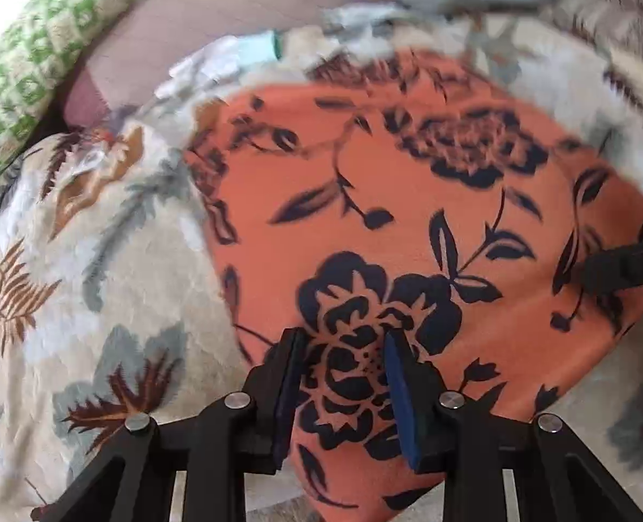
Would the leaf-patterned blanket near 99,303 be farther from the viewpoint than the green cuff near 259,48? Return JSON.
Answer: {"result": false}
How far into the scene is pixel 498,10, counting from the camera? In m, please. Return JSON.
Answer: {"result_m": 0.306}
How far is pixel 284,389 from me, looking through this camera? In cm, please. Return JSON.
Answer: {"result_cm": 8.5}
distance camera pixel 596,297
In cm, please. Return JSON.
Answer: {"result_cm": 11.4}
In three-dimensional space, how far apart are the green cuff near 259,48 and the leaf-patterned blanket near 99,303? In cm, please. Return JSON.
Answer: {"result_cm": 34.3}
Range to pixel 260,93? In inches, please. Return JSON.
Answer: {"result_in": 8.6}
